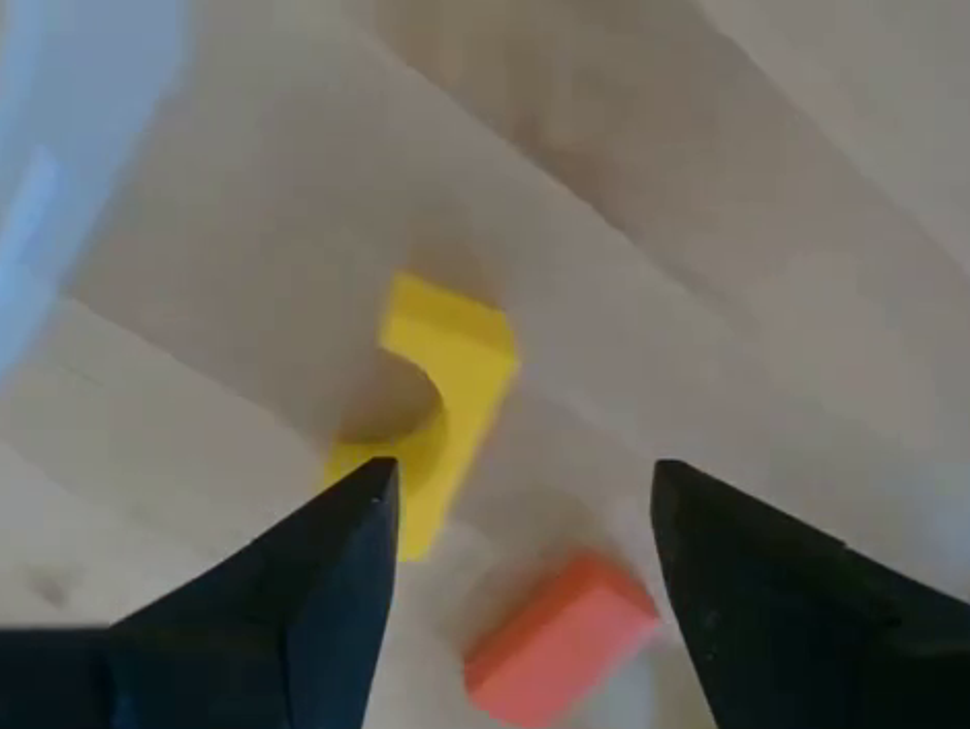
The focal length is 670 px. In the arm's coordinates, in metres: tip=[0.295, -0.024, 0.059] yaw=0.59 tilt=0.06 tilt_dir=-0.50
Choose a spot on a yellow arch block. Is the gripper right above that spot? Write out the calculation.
Yellow arch block: at (446, 333)
Going straight down, the gripper lands at: (511, 374)
Offset right in the picture ~ -0.014 m
Offset up in the picture ~ 0.009 m
Picture right, in the arm's axes = (cos(yaw), sin(yaw)) = (cos(0.59), sin(0.59)) = (0.831, 0.556)
Picture up, in the arm's axes = (-sin(yaw), cos(yaw)) = (-0.556, 0.831)
Move = offset right * picture right + offset up * picture up = -0.014 * (0.831, 0.556) + 0.009 * (-0.556, 0.831) = (-0.017, 0.000) m
Goal = tip + move = (0.295, -0.024) + (-0.017, 0.000) = (0.278, -0.024) m
Length of the move = sqrt((-0.017)**2 + 0.000**2) = 0.017 m
Lined up (within 0.02 m)? 0.017 < 0.02, so yes
